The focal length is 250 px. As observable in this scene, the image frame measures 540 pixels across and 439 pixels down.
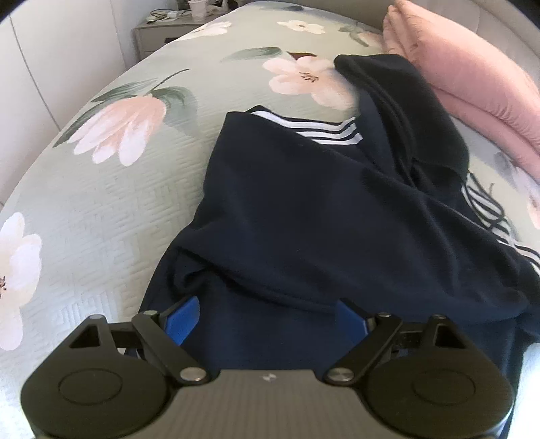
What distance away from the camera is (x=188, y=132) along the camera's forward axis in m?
0.300

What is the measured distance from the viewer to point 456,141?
0.903ft

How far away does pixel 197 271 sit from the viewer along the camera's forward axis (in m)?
0.205

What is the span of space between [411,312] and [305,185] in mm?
173

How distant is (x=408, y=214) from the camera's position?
0.846 feet

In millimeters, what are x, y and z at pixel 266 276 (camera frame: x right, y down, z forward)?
(-2, 32, 214)

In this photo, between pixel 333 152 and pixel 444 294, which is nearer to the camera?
pixel 444 294

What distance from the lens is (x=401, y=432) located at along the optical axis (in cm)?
3.6

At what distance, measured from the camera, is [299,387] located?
0.181 ft

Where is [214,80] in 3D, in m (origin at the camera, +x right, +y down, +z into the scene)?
(-0.092, -0.269, 0.360)

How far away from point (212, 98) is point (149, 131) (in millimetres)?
110

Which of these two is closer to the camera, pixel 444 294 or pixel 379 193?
pixel 444 294

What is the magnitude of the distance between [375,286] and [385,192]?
113 millimetres

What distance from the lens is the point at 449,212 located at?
0.264m

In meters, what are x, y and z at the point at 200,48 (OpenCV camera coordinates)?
(-0.149, -0.420, 0.423)

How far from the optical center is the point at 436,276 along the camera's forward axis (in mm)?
231

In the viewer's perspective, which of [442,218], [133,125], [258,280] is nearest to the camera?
[258,280]

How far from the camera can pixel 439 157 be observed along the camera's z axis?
0.285 meters

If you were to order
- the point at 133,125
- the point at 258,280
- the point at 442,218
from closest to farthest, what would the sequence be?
the point at 258,280 < the point at 442,218 < the point at 133,125

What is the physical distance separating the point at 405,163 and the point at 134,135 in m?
0.374

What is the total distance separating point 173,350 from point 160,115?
0.348 m

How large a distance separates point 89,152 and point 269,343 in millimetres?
339

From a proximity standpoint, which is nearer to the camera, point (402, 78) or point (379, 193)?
point (379, 193)
